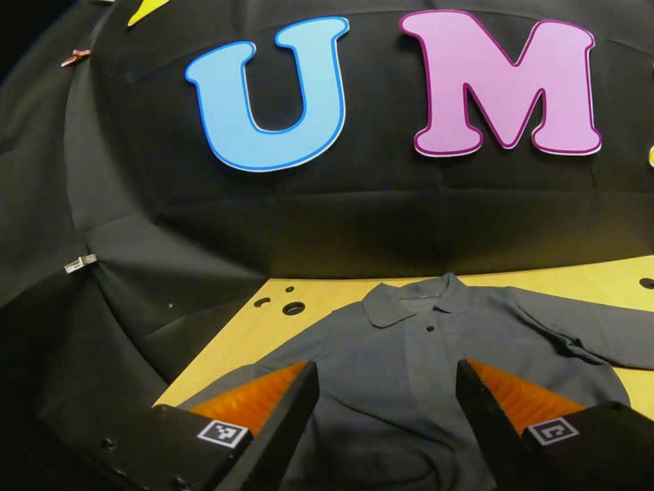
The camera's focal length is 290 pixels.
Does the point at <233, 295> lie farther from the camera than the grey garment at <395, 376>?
Yes.
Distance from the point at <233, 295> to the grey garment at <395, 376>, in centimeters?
Approximately 57.6cm.
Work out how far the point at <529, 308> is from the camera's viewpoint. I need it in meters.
Approximately 0.389m.
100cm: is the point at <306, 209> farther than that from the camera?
No.
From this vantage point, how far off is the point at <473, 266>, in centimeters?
Approximately 55.7cm.
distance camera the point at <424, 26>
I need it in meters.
Approximately 0.309m.
